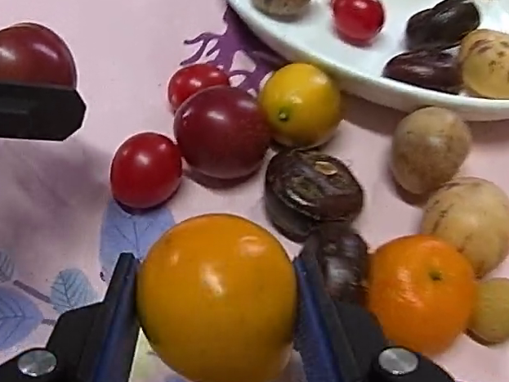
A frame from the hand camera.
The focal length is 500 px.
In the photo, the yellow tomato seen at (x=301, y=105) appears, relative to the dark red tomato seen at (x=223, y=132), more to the right.
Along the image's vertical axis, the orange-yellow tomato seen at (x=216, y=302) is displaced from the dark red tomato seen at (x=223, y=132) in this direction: down.
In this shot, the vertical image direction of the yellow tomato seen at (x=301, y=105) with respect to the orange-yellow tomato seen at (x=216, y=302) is up.
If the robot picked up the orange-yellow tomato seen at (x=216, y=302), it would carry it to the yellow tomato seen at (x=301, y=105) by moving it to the right in the frame.
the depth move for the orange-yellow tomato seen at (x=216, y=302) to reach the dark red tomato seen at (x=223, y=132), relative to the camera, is farther
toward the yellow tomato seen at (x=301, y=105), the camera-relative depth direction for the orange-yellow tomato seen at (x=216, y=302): farther
